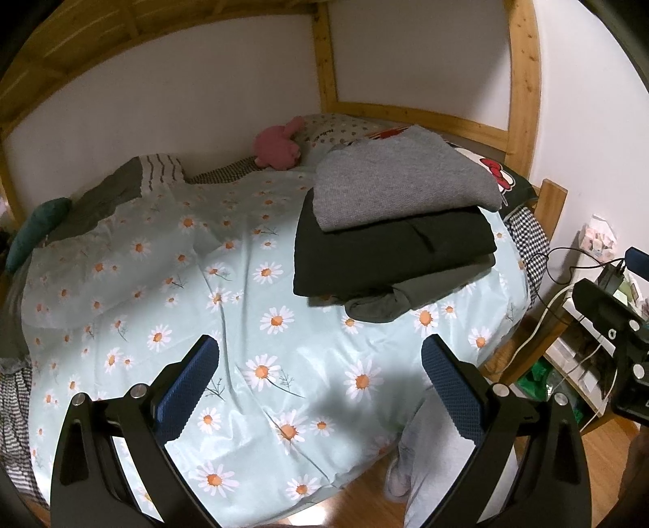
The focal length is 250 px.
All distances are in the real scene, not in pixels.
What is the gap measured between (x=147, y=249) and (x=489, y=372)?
4.246ft

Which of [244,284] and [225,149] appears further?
[225,149]

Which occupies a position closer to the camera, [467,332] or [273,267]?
[467,332]

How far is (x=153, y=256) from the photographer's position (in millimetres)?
593

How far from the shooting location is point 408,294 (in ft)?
1.311

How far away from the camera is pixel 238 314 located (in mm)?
487

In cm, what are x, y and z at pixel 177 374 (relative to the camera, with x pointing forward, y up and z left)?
(7.3, -3.5, 5.0)

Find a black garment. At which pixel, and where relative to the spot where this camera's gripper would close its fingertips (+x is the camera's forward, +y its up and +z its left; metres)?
[393,252], offset (0.244, 0.070, -0.117)

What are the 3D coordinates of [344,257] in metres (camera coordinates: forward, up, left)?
(0.384, 0.028, -0.040)

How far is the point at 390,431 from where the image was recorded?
343 millimetres

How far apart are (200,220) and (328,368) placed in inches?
22.69

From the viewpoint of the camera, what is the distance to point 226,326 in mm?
468

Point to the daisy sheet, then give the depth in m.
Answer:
(162,260), 0.607 m

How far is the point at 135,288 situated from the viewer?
0.551 meters

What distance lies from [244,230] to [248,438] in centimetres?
55.0

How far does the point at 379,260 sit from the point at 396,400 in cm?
24.0

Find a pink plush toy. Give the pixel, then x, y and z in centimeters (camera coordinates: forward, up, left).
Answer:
(278, 148), at (95.2, 53.8, 17.0)

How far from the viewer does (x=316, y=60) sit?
1.106 m

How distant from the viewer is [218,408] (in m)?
0.334

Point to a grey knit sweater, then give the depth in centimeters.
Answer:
(401, 182), 35.2 centimeters
